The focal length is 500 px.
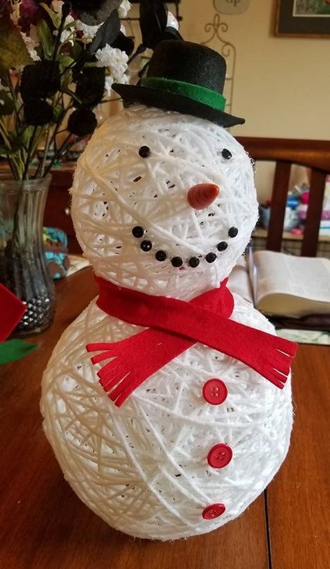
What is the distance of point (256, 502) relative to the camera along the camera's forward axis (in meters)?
0.42

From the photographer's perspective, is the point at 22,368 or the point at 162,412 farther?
the point at 22,368

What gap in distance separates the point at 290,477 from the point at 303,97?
1.78 m

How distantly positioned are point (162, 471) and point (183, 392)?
0.05 meters

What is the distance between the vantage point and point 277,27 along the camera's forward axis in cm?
184

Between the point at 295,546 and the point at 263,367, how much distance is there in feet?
0.52

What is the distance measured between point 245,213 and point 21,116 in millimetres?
367

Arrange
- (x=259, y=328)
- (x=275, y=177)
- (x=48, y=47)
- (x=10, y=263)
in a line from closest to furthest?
1. (x=259, y=328)
2. (x=48, y=47)
3. (x=10, y=263)
4. (x=275, y=177)

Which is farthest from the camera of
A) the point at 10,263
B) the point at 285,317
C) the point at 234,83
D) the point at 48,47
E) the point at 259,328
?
the point at 234,83

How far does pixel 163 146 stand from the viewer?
0.98 ft

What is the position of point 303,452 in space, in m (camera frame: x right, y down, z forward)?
(0.13, 0.16, 0.48)

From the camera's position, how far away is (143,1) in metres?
0.42

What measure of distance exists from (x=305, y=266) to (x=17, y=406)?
0.59 metres

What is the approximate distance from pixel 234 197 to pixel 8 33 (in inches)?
12.3

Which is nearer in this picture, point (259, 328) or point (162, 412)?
point (162, 412)

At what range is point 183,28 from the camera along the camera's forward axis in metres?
1.90

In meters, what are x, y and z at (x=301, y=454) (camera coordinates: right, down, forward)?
(0.13, 0.16, 0.48)

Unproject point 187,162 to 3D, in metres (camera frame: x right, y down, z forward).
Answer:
(0.01, -0.07, 0.30)

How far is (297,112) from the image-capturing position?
195cm

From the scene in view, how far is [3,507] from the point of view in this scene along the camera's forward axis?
0.40 m

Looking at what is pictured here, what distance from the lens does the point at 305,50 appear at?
187 centimetres

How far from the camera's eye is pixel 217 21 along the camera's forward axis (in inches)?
73.1

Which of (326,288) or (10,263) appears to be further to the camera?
(326,288)
